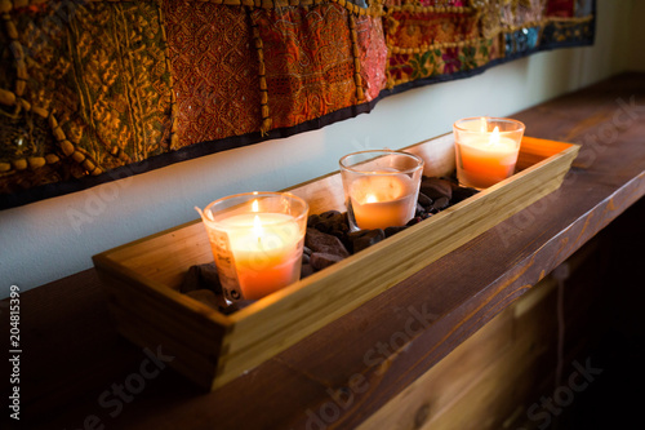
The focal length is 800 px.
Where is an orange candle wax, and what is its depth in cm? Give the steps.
Pixel: (263, 251)
Opposite edges: (258, 213), (271, 292)
Size in the image = √((271 − 258)² + (292 − 213)²) = 80 px
Real size ≈ 4.9 cm
Distance = focal length × real size / size in the image = 800 × 4.9 / 80 = 49.0 cm
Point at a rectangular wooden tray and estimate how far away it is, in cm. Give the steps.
Pixel: (317, 293)
Opposite edges: (124, 332), (577, 150)
Size in the image = √((577 − 124)² + (332 − 150)²) = 488 px
Real size ≈ 29.2 cm
Distance = focal length × real size / size in the image = 800 × 29.2 / 488 = 47.9 cm
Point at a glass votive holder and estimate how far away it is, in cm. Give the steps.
Pixel: (257, 242)
Opposite edges: (244, 298), (267, 193)
Size in the image = √((267 − 244)² + (298 − 193)²) = 107 px
Real size ≈ 6.7 cm
Distance = focal length × real size / size in the image = 800 × 6.7 / 107 = 50.1 cm
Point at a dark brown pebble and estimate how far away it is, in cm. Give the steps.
Pixel: (324, 243)
Opposite edges: (305, 235), (348, 253)
Size in the image = √((348 − 305)² + (253 − 235)²) = 47 px
Real size ≈ 3.4 cm
Distance = focal length × real size / size in the image = 800 × 3.4 / 47 = 57.9 cm
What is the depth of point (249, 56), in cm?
59.3
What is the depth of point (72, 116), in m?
0.51
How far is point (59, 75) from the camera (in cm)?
49.2
